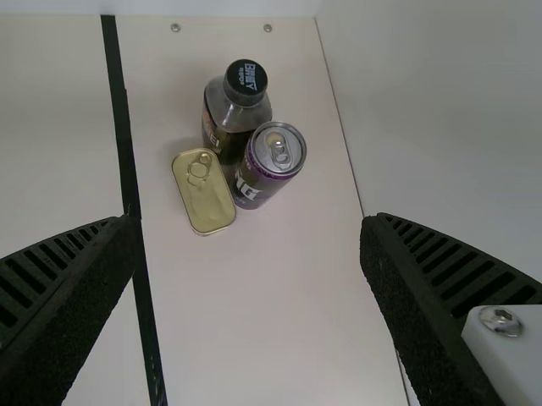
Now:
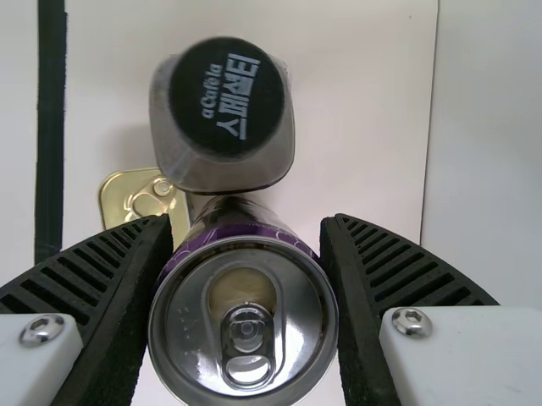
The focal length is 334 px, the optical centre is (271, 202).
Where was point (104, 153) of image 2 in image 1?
[159, 157]
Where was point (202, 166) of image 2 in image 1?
[237, 113]
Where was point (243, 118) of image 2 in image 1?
[254, 83]
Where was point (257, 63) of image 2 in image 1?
[255, 65]
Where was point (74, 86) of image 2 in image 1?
[137, 124]
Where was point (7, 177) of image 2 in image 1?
[105, 179]
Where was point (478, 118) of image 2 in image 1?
[357, 100]
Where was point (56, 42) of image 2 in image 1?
[124, 104]
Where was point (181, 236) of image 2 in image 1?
[219, 181]
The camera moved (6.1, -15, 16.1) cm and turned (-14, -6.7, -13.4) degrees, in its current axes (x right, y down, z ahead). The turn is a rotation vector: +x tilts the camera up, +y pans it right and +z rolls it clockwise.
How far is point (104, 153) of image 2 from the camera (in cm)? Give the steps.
Same point in image 1: (159, 157)
Lens distortion: small
Corrected for the turn = (159, 157) rotated by (14, 6.7, 13.4) degrees = (218, 51)
Disparity in x = 218 - 104 = 114 px
Pixels from centre = 218 - 271 = -53 px
Depth = (focal length * move right - pixels from centre * move ahead) / disparity = (334 * 6.1 - (-53) * 16.1) / 114 = (2037.4 - (-853.3)) / 114 = 2890.7 / 114 = 25.4 cm
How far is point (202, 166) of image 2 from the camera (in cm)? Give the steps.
Same point in image 1: (237, 113)
Lens distortion: small
Corrected for the turn = (237, 113) rotated by (14, 6.7, 13.4) degrees = (308, 17)
Disparity in y = 17 - 166 = -149 px
Pixels from centre = 17 - 202 = -185 px
Depth = (focal length * move down - pixels from centre * move ahead) / disparity = (334 * (-15) - (-185) * 16.1) / (-149) = (-5010 - (-2978.5)) / (-149) = -2031.5 / (-149) = 13.6 cm
